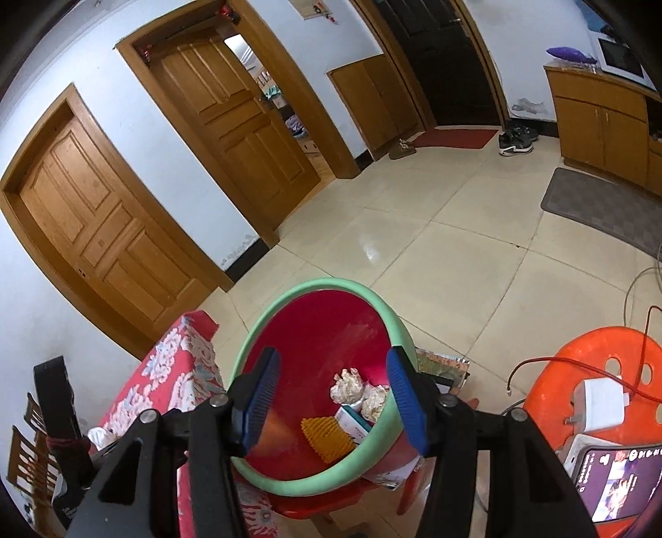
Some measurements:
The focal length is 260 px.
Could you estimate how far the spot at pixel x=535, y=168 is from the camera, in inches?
37.8 inches
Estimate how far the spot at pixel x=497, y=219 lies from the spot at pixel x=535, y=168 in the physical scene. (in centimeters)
56.3 centimeters
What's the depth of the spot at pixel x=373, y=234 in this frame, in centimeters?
128.8 centimeters
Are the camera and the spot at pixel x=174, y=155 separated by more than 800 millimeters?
yes
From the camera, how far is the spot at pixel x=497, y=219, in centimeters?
91.1 centimeters
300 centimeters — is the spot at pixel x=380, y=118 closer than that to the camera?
yes
